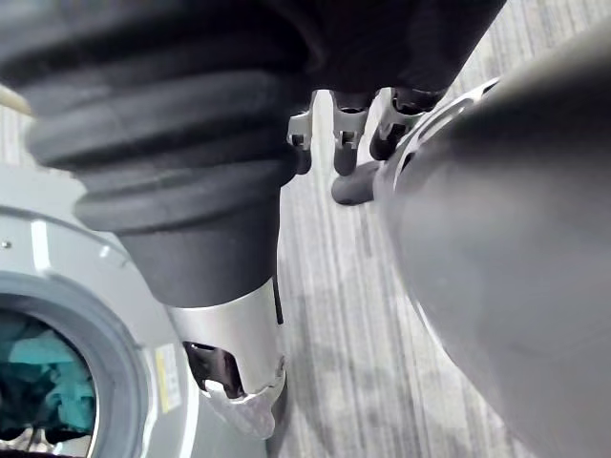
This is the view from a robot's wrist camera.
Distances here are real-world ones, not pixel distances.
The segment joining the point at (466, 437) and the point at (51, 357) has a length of 64 centimeters.
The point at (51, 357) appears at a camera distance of 36 centimeters.
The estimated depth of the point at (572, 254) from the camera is 8 centimeters.
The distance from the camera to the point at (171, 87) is 4 centimeters.
